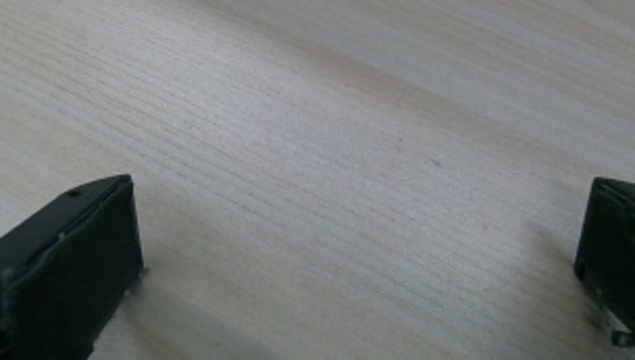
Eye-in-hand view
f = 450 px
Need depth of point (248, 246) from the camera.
Depth: 0.124 m.
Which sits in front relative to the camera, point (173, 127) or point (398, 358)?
The nearer one is point (398, 358).
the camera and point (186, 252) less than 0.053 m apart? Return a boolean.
false
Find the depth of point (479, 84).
Its depth is about 0.142 m.
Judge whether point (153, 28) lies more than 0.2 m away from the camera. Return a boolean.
false
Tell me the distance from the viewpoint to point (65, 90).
Roughly 0.143 m from the viewpoint.
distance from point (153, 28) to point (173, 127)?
Looks like 0.041 m.
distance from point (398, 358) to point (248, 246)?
Around 0.048 m.
